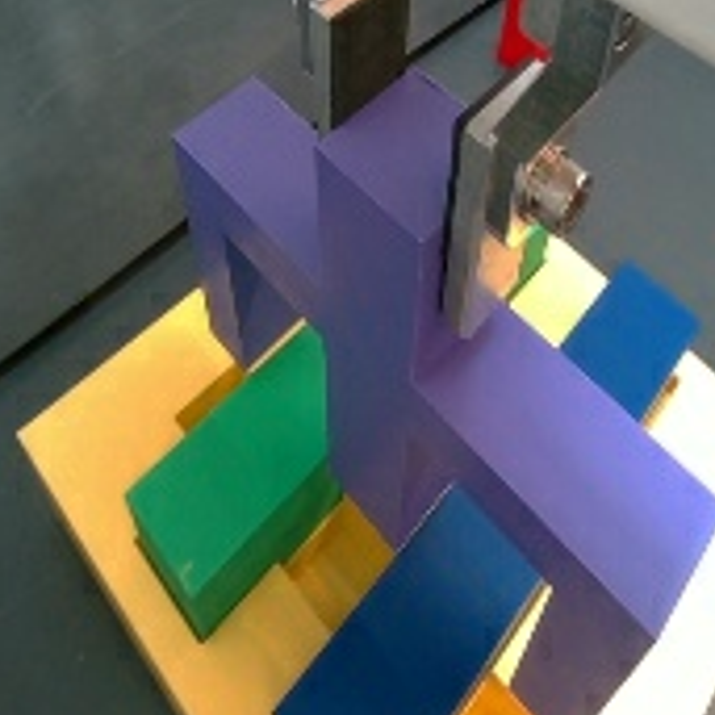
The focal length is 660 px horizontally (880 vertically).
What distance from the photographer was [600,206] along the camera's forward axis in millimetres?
415

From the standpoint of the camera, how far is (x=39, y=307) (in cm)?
33.3

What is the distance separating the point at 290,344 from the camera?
246 millimetres

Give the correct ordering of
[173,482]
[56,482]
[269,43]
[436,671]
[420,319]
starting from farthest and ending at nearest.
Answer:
1. [269,43]
2. [56,482]
3. [173,482]
4. [436,671]
5. [420,319]

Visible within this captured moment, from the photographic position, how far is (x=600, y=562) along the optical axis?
12.7 centimetres

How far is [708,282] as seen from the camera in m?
0.388

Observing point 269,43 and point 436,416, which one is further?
point 269,43

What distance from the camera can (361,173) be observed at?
13.0cm

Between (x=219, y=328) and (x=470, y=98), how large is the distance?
11.46 inches

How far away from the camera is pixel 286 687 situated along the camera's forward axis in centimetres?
21.4

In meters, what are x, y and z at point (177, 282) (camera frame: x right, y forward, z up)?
(-0.099, 0.366, 0.031)

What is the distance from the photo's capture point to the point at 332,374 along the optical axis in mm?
177

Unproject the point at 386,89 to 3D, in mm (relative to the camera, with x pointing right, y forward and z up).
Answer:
(7, 144, 44)

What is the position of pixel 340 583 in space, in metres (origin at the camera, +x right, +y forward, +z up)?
(-0.007, 0.262, -0.068)

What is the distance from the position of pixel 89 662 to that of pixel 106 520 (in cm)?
5.9

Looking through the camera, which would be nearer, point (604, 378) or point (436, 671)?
point (436, 671)

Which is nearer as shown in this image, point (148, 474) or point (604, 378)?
point (148, 474)

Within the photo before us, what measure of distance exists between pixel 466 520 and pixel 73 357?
223mm

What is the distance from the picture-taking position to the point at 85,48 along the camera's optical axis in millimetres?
342

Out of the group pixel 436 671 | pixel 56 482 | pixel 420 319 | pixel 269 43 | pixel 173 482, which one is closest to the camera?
pixel 420 319

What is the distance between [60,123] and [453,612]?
0.271 meters

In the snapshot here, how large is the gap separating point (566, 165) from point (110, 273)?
296 mm

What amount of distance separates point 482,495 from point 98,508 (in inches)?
6.14
